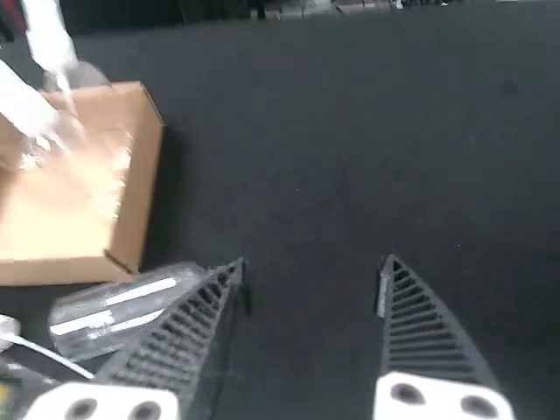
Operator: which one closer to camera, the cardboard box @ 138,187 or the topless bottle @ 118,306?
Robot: The topless bottle.
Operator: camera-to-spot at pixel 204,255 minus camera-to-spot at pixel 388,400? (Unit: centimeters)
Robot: ~22 cm.
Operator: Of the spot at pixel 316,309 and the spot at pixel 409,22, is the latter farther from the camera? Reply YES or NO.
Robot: YES.
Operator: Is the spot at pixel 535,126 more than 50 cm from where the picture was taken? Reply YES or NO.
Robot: NO.
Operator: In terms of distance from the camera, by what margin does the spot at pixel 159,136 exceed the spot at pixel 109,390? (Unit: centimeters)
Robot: ~27 cm.
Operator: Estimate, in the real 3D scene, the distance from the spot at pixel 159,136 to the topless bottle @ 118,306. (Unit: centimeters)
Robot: ~16 cm.
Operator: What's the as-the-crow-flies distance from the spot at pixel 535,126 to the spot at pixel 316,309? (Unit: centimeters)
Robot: ~22 cm.
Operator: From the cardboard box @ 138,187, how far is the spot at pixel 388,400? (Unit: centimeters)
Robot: ~27 cm.
